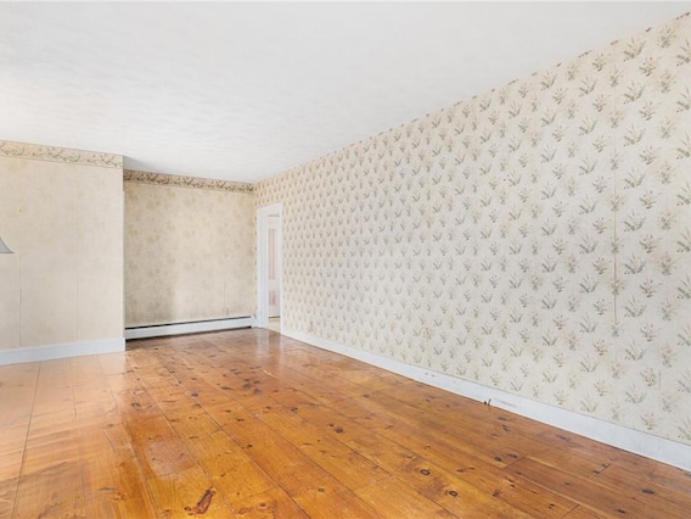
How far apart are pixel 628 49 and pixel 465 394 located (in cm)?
291

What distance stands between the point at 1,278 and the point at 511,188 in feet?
19.4

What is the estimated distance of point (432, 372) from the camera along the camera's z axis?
3794mm

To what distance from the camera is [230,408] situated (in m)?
3.30

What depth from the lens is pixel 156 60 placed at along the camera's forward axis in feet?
9.34

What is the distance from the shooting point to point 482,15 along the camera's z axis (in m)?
2.27

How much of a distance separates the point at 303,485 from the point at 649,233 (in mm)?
2589

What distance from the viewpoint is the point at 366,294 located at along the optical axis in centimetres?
469

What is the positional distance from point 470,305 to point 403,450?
1.44 meters

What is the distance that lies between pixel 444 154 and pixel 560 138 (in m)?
1.10

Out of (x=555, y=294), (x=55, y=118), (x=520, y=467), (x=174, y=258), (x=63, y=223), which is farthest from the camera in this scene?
(x=174, y=258)

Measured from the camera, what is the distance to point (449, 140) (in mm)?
3617

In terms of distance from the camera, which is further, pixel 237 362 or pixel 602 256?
pixel 237 362

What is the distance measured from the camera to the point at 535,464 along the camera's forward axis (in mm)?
2302

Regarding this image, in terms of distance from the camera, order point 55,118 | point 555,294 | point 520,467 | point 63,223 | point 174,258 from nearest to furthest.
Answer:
point 520,467, point 555,294, point 55,118, point 63,223, point 174,258

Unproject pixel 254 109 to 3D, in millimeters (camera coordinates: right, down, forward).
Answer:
(-874, -1463, 3763)

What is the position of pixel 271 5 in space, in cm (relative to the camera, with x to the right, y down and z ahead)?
(-42, -146, 222)

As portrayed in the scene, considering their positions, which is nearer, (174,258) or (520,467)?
(520,467)

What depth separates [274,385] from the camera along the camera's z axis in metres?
3.91

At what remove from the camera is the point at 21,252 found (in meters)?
4.98

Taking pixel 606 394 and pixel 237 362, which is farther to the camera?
pixel 237 362

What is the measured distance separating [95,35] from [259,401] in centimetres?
299

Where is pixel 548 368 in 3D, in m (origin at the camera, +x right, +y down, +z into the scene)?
(1.55, 0.83, 2.85)
